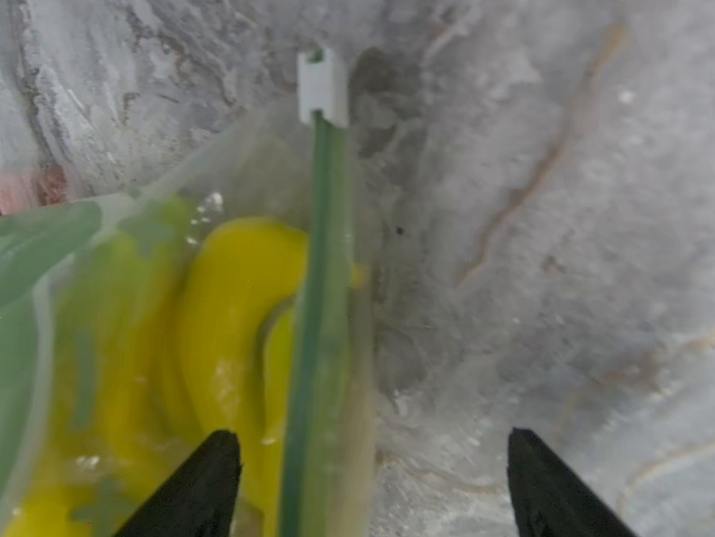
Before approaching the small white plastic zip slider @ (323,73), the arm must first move 13 millimeters left and 79 millimeters up.
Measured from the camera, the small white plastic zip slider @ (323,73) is 95 millimeters away.
